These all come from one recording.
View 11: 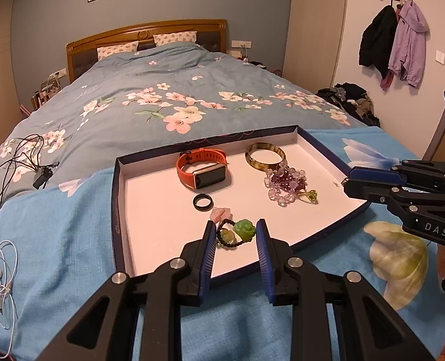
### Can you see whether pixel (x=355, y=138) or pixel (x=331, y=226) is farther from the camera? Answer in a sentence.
Pixel (x=355, y=138) lies farther out.

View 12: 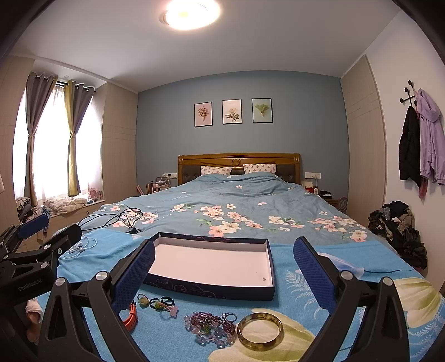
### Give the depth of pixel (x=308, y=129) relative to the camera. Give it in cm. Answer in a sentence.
Its depth is about 214.2 cm.

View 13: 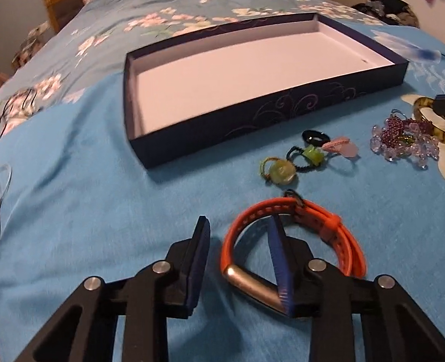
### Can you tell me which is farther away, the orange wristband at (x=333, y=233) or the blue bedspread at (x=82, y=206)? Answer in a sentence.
The blue bedspread lies farther out.

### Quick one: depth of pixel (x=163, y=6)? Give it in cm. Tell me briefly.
Maybe 75.9 cm.

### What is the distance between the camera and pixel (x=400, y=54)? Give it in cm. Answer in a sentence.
The depth is 24.9 cm.

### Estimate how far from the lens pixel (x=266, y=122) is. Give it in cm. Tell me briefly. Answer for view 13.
Depth: 18.4 cm.

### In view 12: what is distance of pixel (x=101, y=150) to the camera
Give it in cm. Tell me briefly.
Approximately 200.3 cm.

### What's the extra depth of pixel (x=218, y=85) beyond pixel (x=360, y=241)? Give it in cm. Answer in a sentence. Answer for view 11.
The gap is 71.5 cm.

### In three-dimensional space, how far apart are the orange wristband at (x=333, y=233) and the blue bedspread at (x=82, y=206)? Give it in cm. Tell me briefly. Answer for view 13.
Approximately 17.6 cm.

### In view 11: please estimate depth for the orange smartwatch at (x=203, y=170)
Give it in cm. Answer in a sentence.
The camera is 22.7 cm from the orange smartwatch at (x=203, y=170).

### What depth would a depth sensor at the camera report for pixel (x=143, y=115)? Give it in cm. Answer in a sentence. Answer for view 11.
Its depth is about 48.1 cm.

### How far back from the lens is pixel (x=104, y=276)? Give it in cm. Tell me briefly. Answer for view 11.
Looks like 14.8 cm.

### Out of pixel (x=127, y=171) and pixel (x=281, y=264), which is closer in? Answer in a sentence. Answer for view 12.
Pixel (x=281, y=264) sits closer.

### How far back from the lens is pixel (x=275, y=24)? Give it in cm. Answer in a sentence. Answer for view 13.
It's 28.7 cm away.

